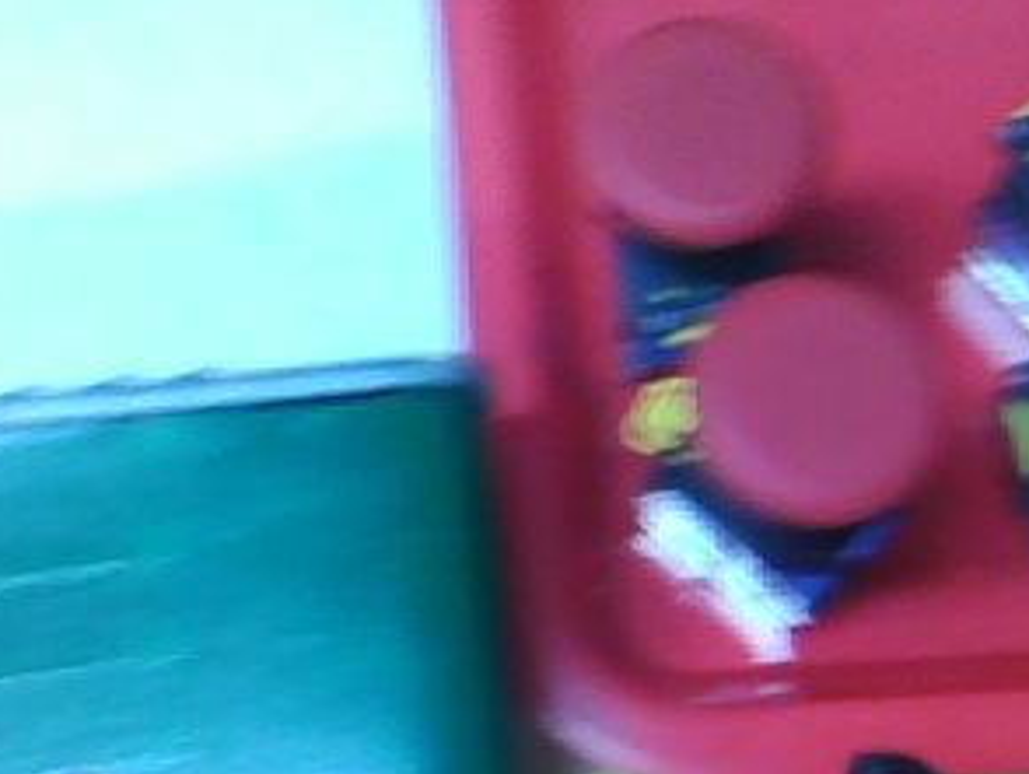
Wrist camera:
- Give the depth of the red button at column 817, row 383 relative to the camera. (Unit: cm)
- Depth: 24.6 centimetres.
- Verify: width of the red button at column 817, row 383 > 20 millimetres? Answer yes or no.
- Yes.
